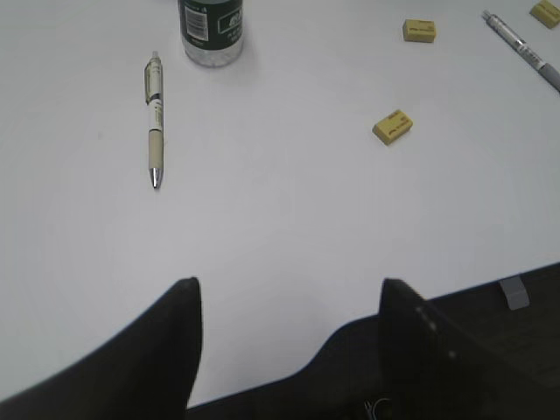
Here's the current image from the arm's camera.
<question>my fingertips and the white click pen seen at [153, 122]: how far apart?</question>
<answer>~11.9 inches.</answer>
